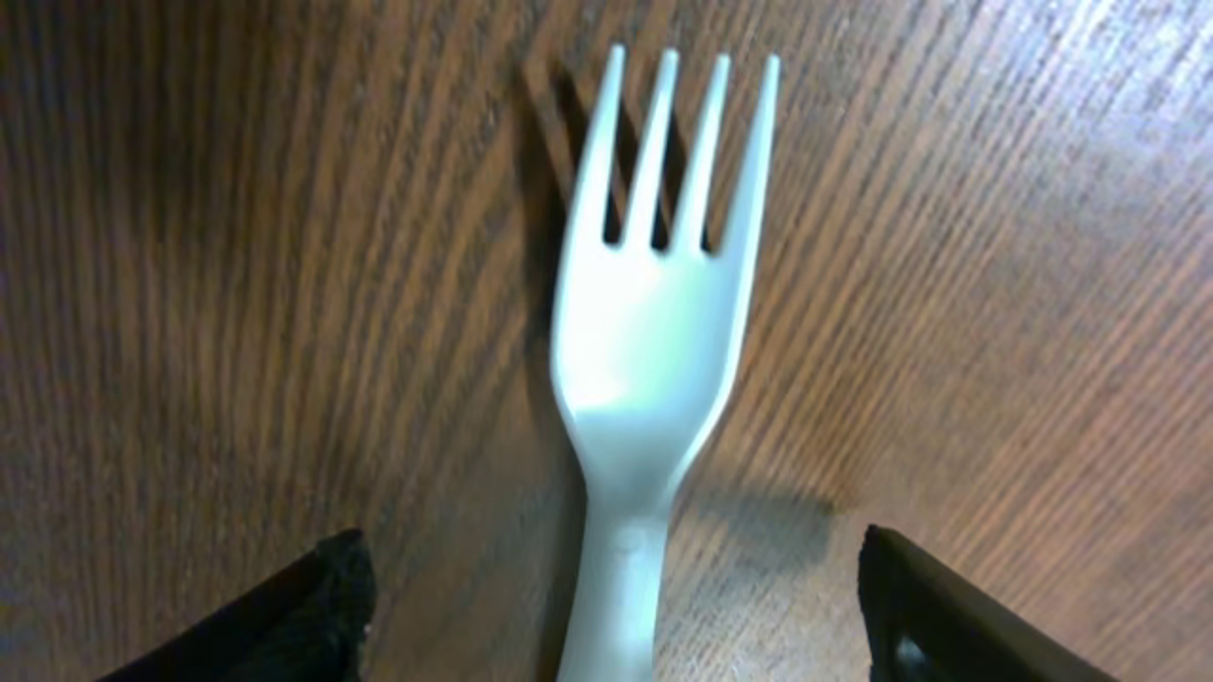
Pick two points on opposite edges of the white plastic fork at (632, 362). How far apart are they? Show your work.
Real size ≈ 2.4 cm
Opposite edges: (552, 349), (731, 378)
Size in pixels = √((731 - 552)² + (378 - 349)²) = 181 px
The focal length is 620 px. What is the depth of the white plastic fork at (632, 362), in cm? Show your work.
Depth = focal length · real size / size in pixels = 620 · 2.4 / 181 = 8.2 cm
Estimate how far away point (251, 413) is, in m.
0.093
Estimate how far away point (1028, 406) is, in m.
0.092
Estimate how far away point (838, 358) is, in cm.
8.9
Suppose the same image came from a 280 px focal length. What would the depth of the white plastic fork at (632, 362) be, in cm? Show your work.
Depth = focal length · real size / size in pixels = 280 · 2.4 / 181 = 3.7 cm
